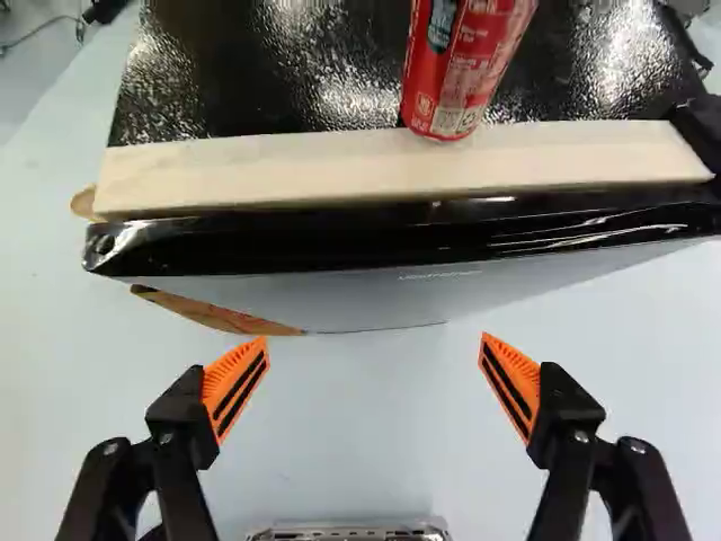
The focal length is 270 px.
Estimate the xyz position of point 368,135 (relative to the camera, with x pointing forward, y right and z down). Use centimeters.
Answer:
(18.5, -0.1, -10.0)

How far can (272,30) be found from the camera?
210mm

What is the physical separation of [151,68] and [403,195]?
215mm

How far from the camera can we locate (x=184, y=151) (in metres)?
0.179

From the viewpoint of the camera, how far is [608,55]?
0.211 metres

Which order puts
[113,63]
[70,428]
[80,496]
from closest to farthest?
[80,496]
[70,428]
[113,63]

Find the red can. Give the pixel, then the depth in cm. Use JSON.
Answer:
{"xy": [464, 67], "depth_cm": 13.4}

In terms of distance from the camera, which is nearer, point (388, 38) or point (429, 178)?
point (429, 178)

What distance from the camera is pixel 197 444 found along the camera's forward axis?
11.3 centimetres

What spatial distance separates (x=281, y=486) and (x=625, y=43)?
1149mm

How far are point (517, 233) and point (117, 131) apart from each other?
0.293 metres

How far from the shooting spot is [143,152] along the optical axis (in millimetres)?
179

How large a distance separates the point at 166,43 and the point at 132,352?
1.064 m

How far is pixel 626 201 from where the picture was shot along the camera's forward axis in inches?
7.31

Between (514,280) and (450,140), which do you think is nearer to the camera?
(450,140)

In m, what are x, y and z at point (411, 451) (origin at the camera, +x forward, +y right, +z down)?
(0.856, 0.130, 0.541)

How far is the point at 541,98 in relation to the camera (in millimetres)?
198

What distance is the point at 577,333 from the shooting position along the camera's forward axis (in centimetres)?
95.0
